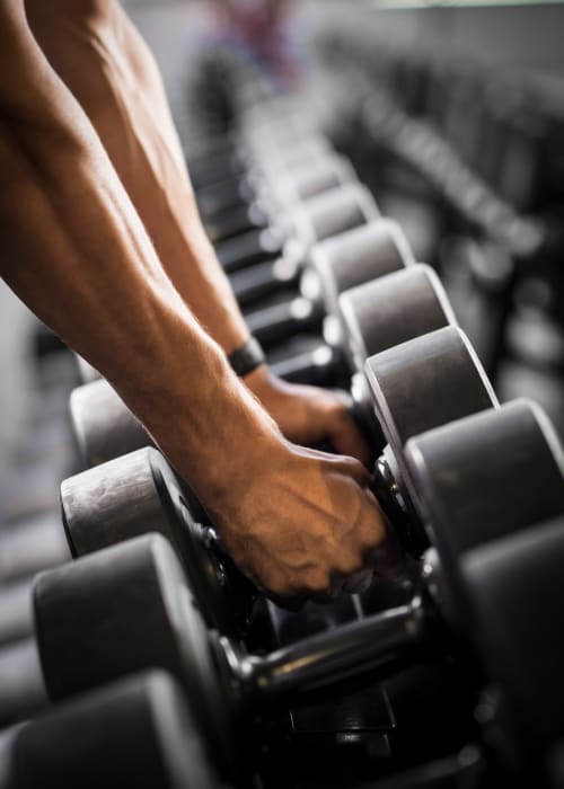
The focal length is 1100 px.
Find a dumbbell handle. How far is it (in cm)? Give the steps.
Location: (333, 654)
Edge pixels: (243, 685), (425, 625)
Apparent size = √((425 - 243)² + (685 - 625)²) = 192 px
Actual size ≈ 13.0 cm
Distance = focal length × actual size / apparent size = 1100 × 13.0 / 192 = 74.5 cm
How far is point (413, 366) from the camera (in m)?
0.773
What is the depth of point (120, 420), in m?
0.903
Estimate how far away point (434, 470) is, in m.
0.686
